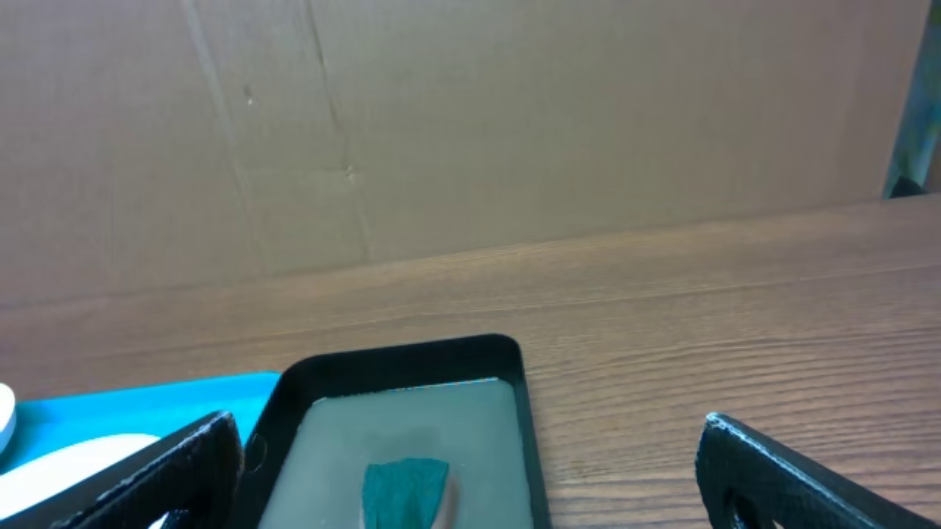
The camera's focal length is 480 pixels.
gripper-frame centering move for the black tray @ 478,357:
Right 8 mm and down 155 mm.
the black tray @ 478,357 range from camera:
379 mm.
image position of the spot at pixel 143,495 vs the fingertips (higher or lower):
Lower.
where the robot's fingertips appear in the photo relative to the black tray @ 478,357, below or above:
Below.
